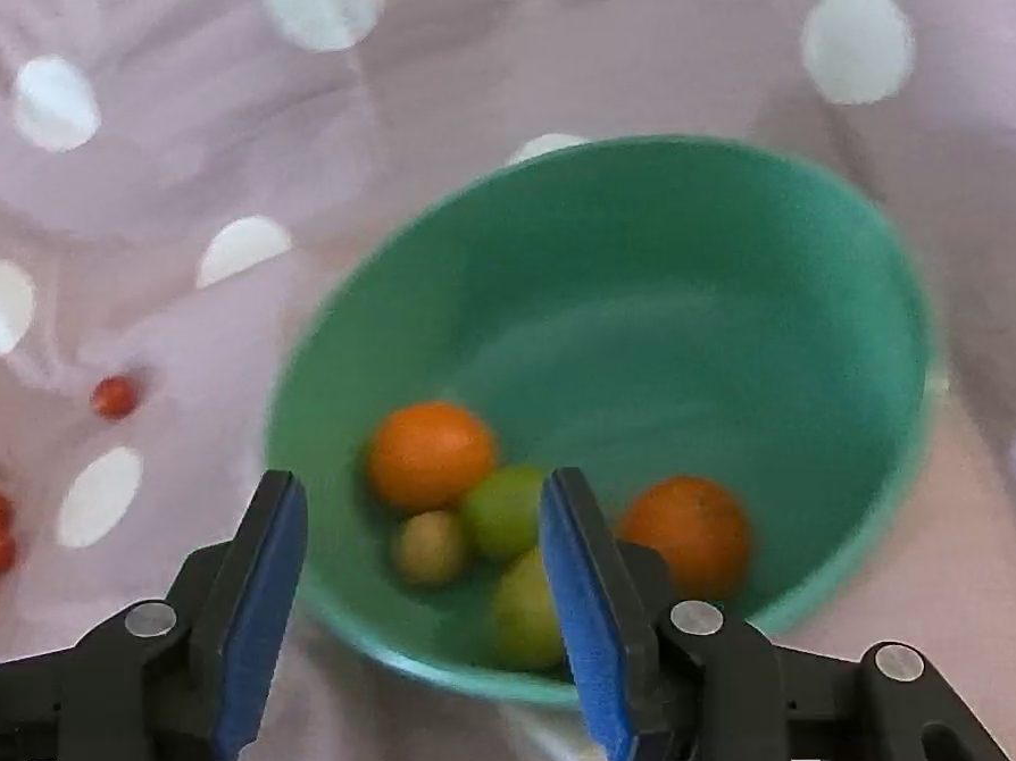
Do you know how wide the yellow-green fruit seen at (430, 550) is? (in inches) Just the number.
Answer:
1.1
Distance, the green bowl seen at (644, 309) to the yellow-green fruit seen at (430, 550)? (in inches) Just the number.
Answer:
5.2
